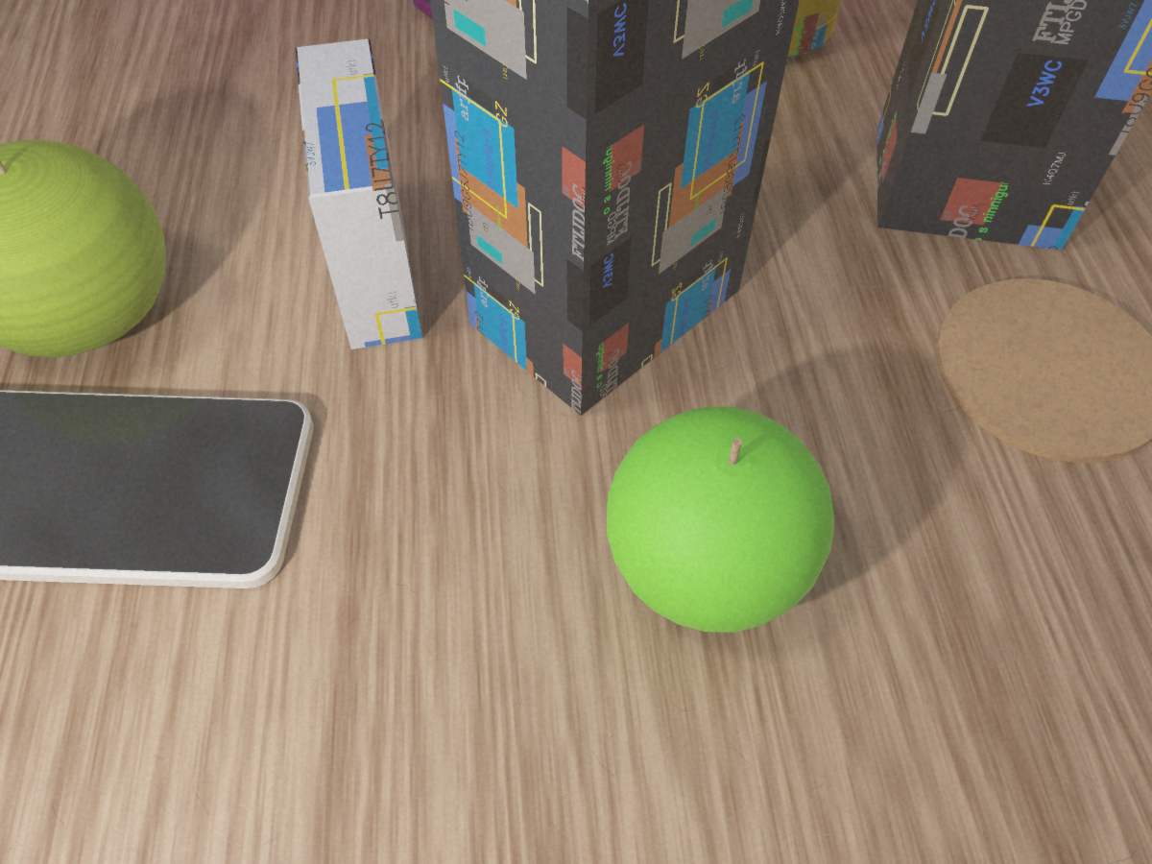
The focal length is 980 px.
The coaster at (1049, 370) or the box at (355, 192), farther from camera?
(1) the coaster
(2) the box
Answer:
(1) the coaster
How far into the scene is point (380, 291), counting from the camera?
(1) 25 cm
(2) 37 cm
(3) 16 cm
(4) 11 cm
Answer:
(2) 37 cm
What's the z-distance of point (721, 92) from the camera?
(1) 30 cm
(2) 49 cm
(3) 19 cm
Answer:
(1) 30 cm
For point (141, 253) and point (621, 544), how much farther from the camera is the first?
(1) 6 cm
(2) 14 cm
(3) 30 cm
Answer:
(1) 6 cm
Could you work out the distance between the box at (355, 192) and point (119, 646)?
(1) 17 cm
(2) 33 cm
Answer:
(1) 17 cm
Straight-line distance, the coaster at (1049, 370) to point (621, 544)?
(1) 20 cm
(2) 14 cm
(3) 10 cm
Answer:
(1) 20 cm
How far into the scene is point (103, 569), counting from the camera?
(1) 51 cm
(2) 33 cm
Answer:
(2) 33 cm
